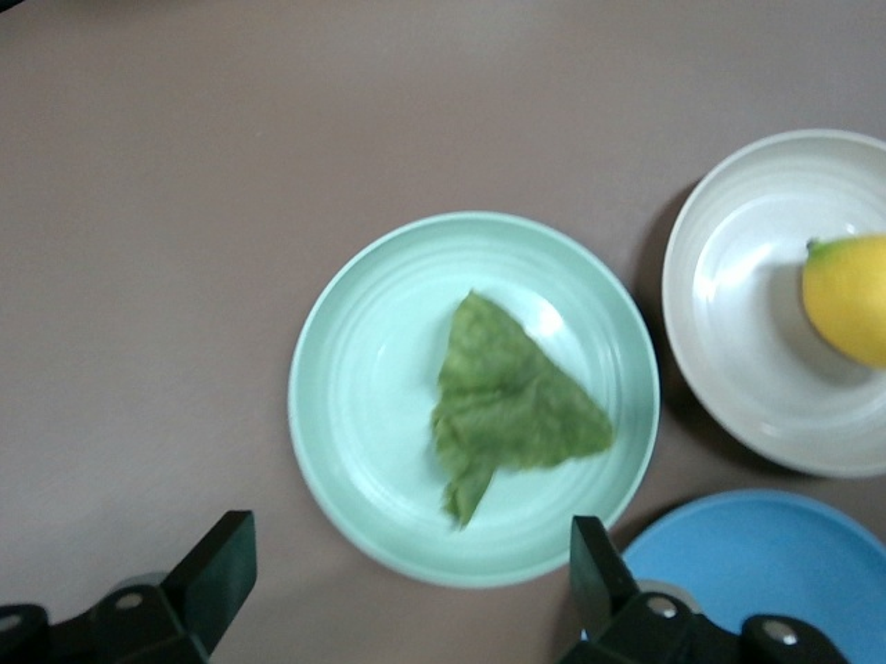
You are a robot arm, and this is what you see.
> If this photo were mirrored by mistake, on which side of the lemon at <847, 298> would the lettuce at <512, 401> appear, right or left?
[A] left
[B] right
B
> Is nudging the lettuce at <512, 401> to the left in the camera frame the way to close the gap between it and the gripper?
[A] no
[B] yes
B
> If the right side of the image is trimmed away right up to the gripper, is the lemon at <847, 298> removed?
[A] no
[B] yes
B
